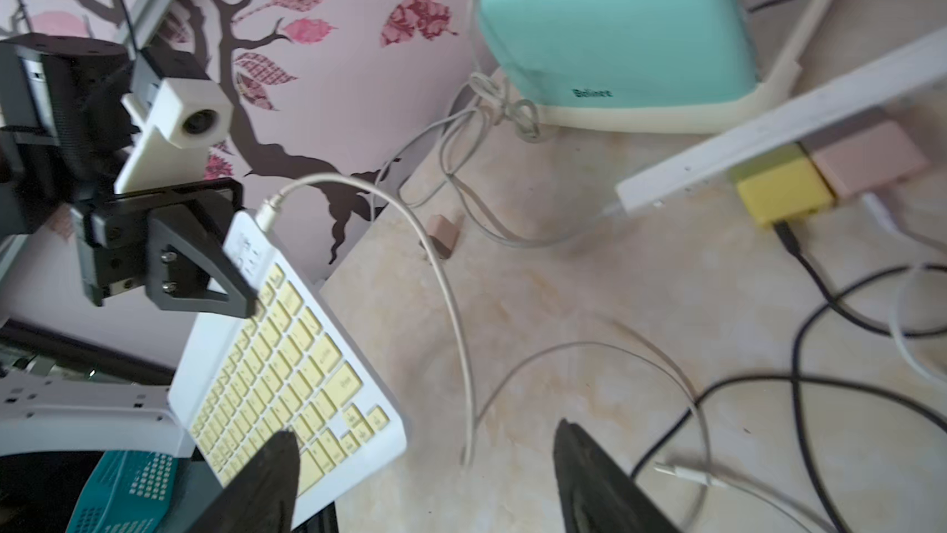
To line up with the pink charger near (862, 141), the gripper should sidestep right.
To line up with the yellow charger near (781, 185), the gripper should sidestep right.
